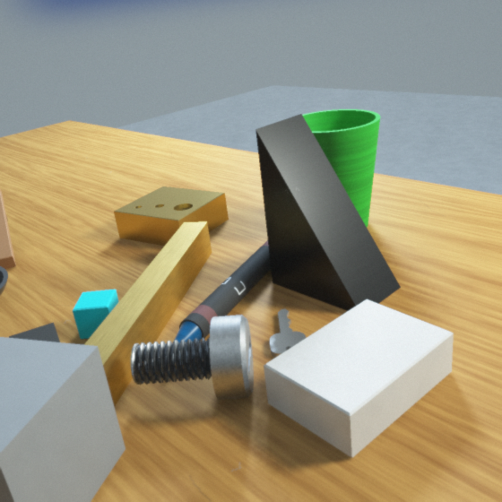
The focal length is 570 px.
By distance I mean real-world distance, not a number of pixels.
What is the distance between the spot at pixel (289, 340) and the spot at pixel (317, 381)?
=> 65 mm
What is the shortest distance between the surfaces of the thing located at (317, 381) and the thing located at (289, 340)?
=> 14 mm
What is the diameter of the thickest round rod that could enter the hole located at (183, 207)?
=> 15 mm
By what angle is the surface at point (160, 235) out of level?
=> 90 degrees
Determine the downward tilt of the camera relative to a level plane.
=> 25 degrees
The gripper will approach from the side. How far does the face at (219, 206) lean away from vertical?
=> 0 degrees
